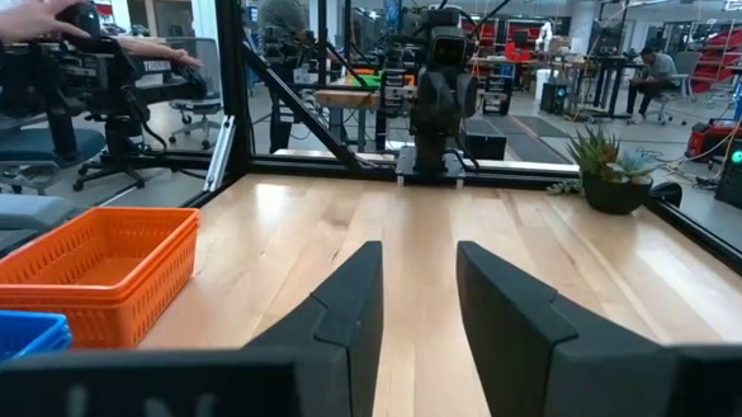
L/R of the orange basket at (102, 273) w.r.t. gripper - Left.
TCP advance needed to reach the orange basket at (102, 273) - 266 millimeters.
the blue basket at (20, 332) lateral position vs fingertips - 261 millimeters left.
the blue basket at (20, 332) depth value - 278 millimeters.
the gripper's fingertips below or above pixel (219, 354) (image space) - Above.
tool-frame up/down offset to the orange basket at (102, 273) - 167 millimeters down.
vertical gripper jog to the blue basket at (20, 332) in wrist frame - 131 millimeters down.
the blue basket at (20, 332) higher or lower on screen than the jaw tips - Lower.
